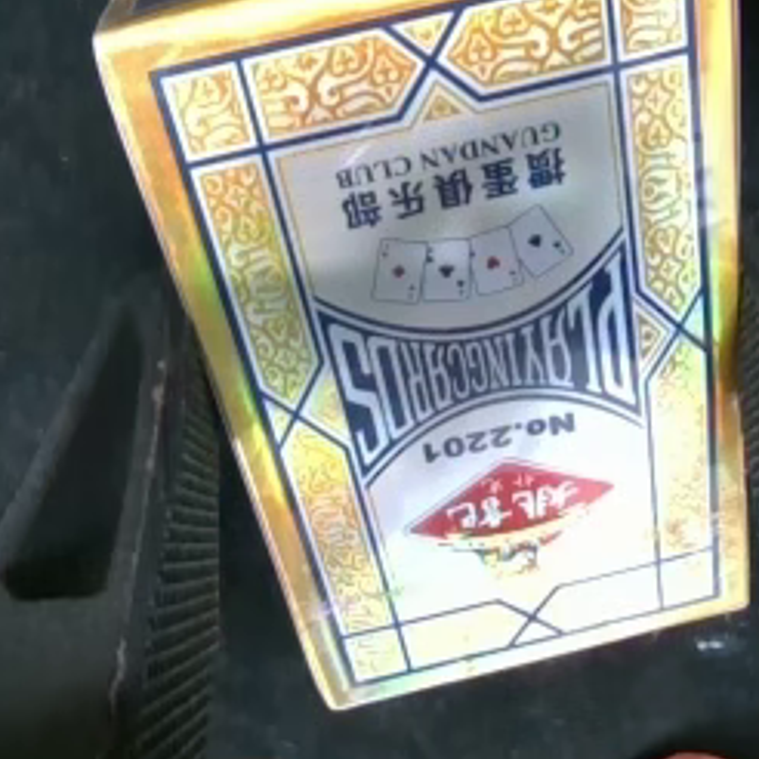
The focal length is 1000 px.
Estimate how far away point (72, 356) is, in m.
0.125
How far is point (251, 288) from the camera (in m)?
0.099
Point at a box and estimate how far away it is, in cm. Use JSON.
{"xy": [421, 100], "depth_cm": 9.1}
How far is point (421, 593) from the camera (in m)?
0.122
